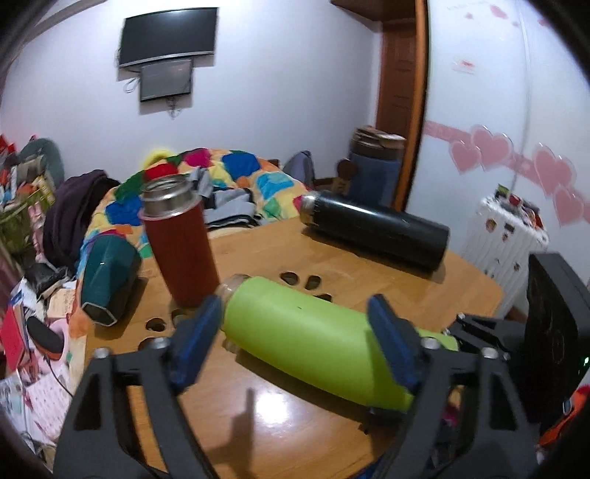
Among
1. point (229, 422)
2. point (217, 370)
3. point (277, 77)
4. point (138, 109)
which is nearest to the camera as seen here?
point (229, 422)

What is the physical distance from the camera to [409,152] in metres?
1.347

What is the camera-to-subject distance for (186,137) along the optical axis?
150.7 cm

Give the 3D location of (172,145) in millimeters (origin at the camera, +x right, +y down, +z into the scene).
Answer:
(-959, -729, 1479)

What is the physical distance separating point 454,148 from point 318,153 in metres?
1.401

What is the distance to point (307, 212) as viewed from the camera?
1.045 ft

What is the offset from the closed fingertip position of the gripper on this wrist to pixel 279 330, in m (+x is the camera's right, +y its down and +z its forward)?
(-0.010, 0.024, 0.006)

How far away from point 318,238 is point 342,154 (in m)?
2.295

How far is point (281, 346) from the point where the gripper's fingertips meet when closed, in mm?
35

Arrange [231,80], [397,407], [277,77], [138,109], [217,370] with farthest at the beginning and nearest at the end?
1. [277,77]
2. [231,80]
3. [138,109]
4. [217,370]
5. [397,407]

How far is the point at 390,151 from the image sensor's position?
27.8 cm

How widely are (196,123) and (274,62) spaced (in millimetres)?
847

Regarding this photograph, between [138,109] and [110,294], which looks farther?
[138,109]

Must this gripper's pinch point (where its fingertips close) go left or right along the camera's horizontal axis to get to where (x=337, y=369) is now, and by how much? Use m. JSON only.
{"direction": "right", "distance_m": 0.025}

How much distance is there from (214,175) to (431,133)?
1.342 m

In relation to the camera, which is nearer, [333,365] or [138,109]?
[333,365]

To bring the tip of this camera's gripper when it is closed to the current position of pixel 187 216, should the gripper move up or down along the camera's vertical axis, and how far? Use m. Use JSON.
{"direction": "up", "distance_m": 0.053}

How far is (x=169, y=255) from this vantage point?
0.584 ft

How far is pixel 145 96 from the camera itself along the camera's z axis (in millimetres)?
1110

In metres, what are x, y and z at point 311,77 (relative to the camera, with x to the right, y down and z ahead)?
(0.149, -1.496, 1.718)

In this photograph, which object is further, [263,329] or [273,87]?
[273,87]

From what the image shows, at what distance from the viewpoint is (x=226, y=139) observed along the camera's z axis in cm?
168.9

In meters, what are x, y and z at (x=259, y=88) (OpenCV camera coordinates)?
(-0.296, -1.249, 1.575)

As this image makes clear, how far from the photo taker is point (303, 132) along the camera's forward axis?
6.567 feet

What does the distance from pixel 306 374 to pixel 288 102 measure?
6.878 feet

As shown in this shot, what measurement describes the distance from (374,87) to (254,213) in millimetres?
2410

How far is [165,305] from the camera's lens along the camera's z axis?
216 millimetres
